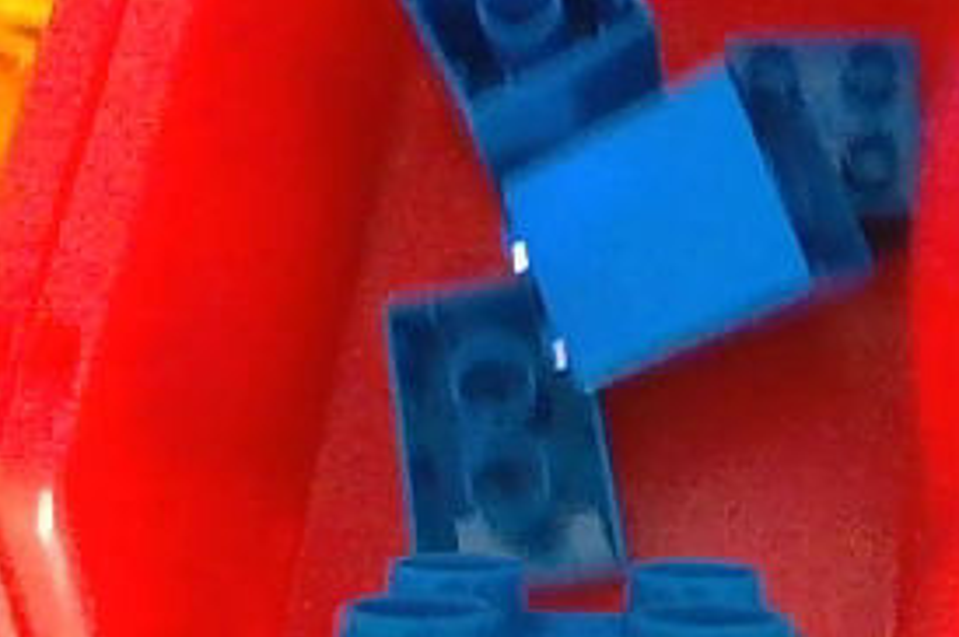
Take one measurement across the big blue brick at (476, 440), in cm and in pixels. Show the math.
Actual size ≈ 3.1 cm
Endpoints: (403, 452), (600, 421)
Size in the image = √((600 - 403)² + (452 - 421)²) = 199 px
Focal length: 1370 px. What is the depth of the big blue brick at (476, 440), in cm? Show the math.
Distance = focal length × actual size / size in the image = 1370 × 3.1 / 199 = 21.3 cm
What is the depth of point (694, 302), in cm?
18.7
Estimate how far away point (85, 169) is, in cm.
16.9
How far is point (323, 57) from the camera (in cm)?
21.9
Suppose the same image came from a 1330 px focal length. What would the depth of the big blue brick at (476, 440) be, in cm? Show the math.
Distance = focal length × actual size / size in the image = 1330 × 3.1 / 199 = 20.7 cm
